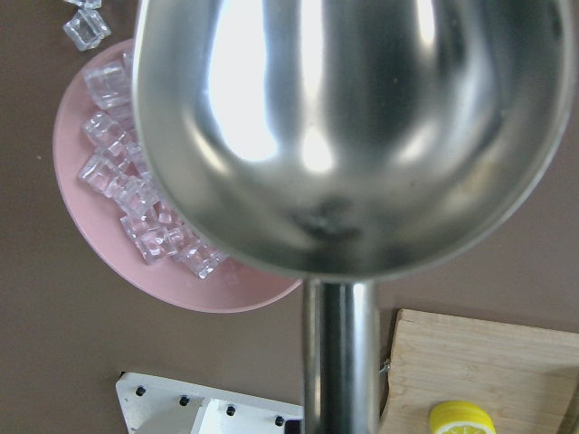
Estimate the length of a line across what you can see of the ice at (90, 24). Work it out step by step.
Actual size ≈ 3.1 cm
Edges: (72, 39), (101, 17)
Size in the image = √((101 - 72)² + (39 - 17)²) = 36 px
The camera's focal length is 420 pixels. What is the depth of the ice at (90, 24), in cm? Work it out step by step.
Distance = focal length · actual size / size in the image = 420 · 3.1 / 36 = 36.2 cm
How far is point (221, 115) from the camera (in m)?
0.11
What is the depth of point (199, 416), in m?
0.48
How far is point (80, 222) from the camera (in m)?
0.31
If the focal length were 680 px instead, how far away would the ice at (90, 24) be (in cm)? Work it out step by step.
Distance = focal length · actual size / size in the image = 680 · 3.1 / 36 = 58.6 cm
